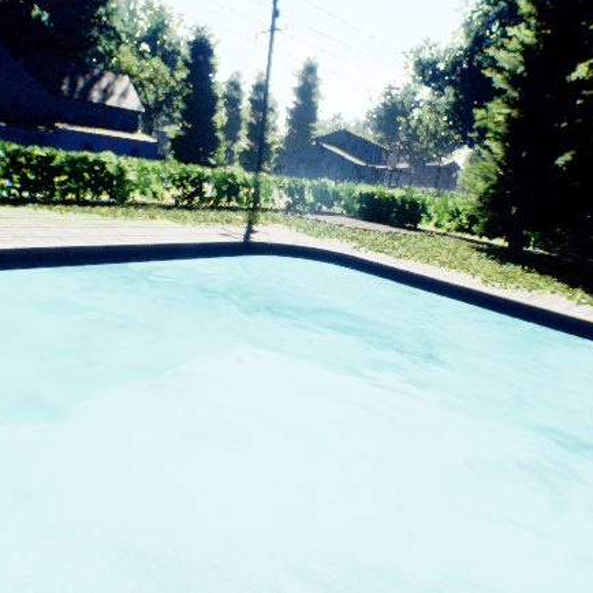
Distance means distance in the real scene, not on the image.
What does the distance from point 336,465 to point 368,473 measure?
0.55m

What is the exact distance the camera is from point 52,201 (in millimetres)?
15544

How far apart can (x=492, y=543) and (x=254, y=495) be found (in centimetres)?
343

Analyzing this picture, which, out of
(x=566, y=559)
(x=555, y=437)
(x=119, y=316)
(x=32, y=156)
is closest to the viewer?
(x=566, y=559)

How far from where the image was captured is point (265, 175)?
70.2 feet

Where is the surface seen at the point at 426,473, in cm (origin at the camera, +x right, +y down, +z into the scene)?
(225, 298, 772)

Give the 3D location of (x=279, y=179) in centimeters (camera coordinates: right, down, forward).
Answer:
(-90, -643, 2334)

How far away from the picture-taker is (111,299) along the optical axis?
33.2ft

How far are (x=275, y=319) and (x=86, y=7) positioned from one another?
63.4 m

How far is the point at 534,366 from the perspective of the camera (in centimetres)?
905

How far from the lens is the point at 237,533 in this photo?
6.23 metres

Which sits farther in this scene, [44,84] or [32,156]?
[44,84]

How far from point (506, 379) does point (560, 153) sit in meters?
11.3

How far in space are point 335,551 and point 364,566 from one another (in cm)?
41

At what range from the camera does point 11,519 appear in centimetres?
626

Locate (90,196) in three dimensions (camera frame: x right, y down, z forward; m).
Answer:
(-7.97, -3.98, 17.11)

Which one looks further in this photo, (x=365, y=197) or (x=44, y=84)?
(x=44, y=84)

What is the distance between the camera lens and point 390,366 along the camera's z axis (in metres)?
11.7

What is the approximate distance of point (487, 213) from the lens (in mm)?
18059

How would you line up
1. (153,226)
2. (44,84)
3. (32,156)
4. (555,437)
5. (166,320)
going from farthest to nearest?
(44,84) → (32,156) → (153,226) → (166,320) → (555,437)

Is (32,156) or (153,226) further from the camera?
(32,156)

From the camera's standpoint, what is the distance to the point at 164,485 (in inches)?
278

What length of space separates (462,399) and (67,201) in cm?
1460
